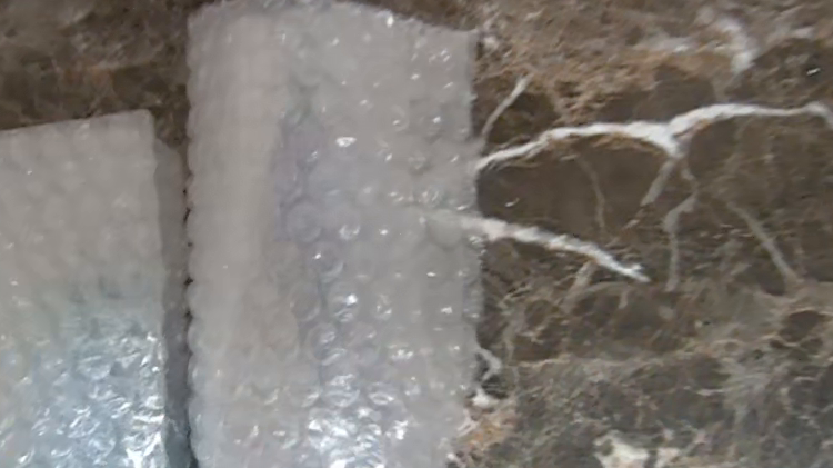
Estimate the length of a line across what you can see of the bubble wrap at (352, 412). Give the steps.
Real size ≈ 7.0 cm
Endpoints: (192, 412), (461, 412)
Apparent size = 461 − 192 = 269 px
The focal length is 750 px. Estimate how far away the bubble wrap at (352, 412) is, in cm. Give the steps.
Depth = focal length × real size ÷ apparent size = 750 × 7.0 ÷ 269 = 19.5 cm
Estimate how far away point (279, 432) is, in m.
0.184
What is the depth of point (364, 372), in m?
0.189
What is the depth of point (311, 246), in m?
0.190
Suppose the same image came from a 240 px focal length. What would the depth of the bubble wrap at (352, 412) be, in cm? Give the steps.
Depth = focal length × real size ÷ apparent size = 240 × 7.0 ÷ 269 = 6.2 cm
